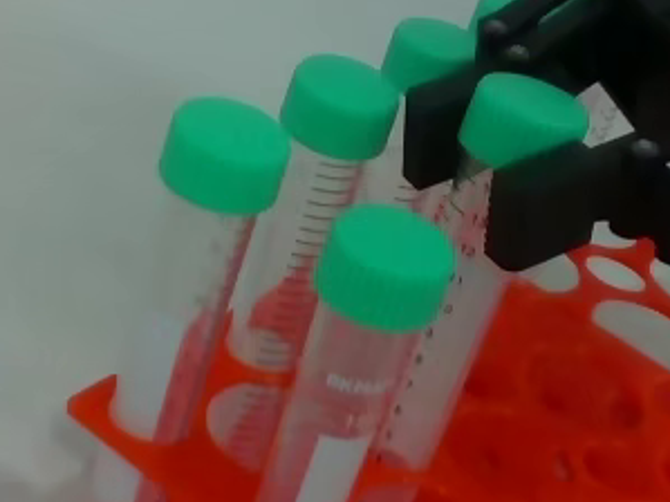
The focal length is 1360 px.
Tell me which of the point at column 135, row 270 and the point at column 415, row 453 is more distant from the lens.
point at column 135, row 270

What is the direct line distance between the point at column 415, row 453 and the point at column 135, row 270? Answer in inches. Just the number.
5.5

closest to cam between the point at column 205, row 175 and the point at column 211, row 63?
point at column 205, row 175

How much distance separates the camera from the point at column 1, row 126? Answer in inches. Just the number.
16.6

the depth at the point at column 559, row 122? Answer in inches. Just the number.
9.2

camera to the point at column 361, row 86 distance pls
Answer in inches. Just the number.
9.8

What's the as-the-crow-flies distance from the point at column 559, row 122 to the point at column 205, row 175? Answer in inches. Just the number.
2.4

